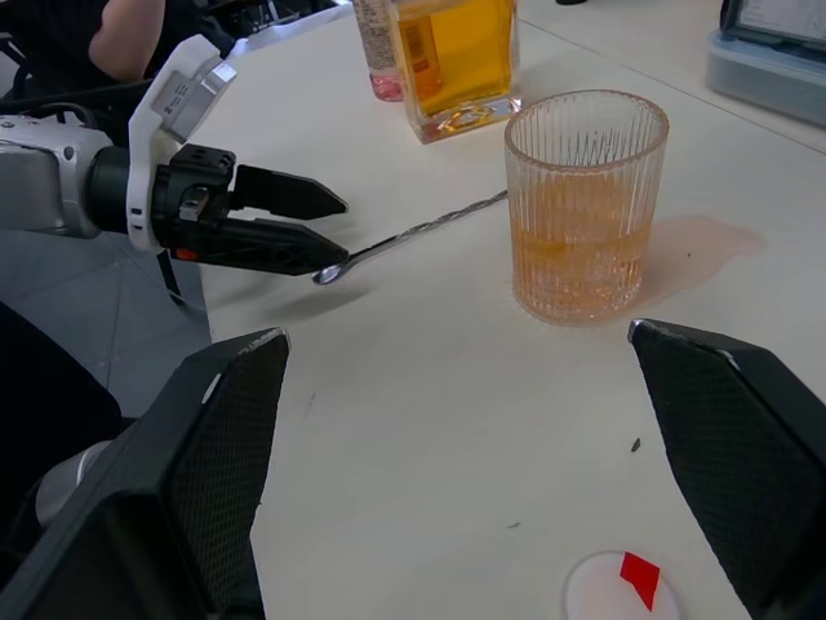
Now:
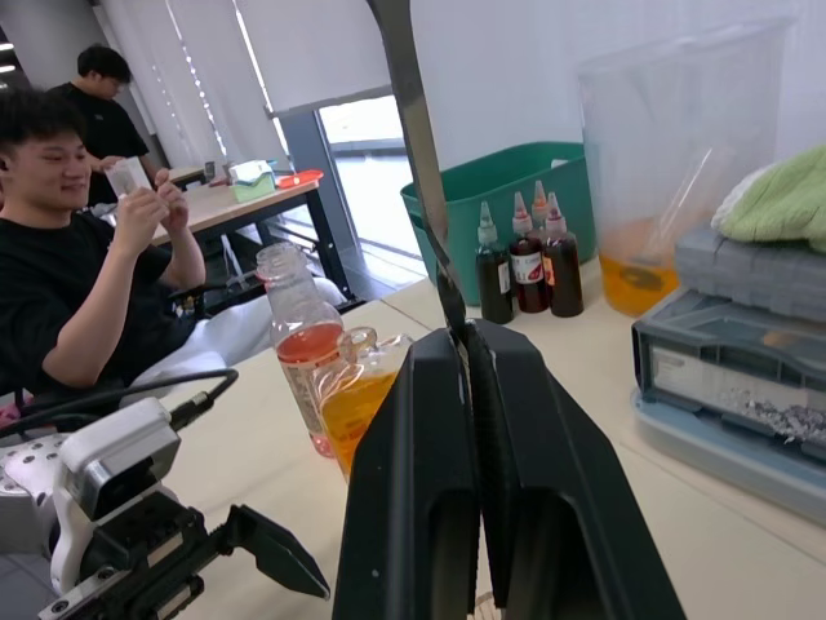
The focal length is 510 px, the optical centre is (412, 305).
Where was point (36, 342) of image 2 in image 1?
[78, 23]
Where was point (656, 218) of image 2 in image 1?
out of view
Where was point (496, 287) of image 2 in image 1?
out of view
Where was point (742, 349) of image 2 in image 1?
out of view
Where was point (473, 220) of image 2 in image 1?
out of view
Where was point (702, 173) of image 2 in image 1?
out of view
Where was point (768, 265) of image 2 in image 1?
out of view
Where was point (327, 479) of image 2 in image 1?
[387, 112]
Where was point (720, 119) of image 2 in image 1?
out of view
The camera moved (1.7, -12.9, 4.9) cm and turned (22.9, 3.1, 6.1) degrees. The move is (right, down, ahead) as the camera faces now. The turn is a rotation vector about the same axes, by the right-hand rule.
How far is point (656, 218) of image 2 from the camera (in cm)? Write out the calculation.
Match in image 1: out of view, so can't triangulate
Estimated depth ≈ 48.7 cm
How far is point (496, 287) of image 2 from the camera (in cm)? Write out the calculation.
Match in image 1: out of view, so can't triangulate
Estimated depth ≈ 58.8 cm
